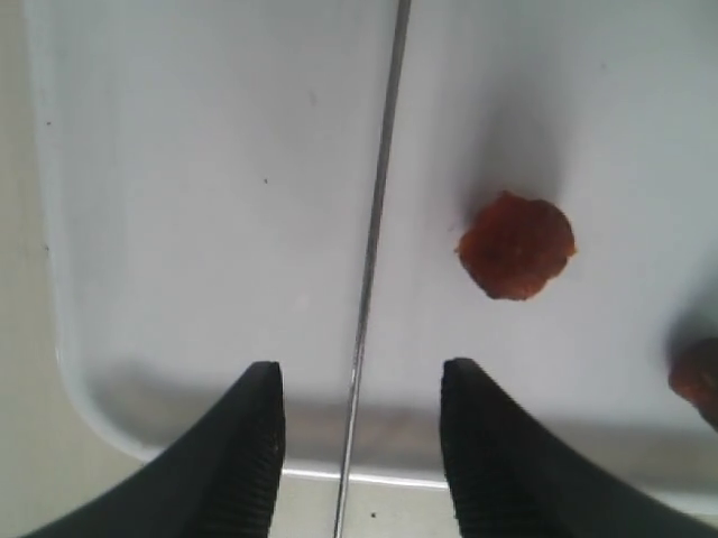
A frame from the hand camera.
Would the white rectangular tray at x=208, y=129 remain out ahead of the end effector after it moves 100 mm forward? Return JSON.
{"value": false}
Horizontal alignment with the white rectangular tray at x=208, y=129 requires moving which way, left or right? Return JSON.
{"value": "left"}
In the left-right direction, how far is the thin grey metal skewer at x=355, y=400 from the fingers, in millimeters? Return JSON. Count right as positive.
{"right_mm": -2}
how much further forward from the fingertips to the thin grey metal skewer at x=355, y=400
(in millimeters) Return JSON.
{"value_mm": 30}
